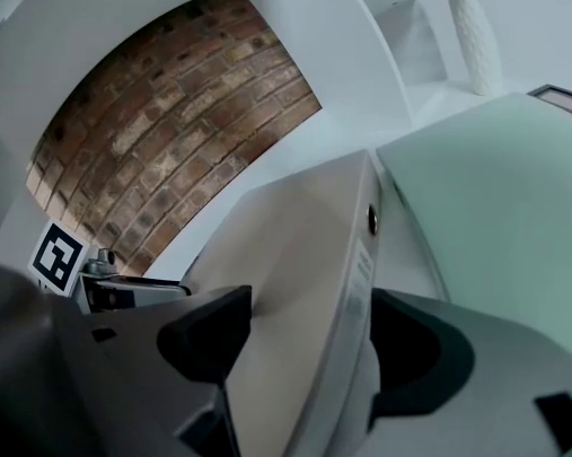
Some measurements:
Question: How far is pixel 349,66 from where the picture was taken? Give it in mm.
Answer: 212 mm

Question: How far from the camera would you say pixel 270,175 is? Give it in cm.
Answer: 37.8 cm

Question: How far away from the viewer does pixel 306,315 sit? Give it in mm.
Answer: 78 mm

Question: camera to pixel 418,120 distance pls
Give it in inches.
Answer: 8.4 in

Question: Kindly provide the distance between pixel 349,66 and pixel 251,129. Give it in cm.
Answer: 27.8 cm

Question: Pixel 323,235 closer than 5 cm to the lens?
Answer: No

